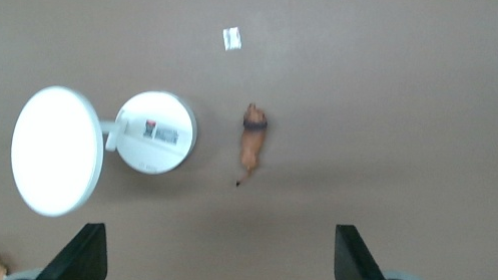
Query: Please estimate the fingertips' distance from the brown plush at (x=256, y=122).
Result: 39.3 cm in a straight line.
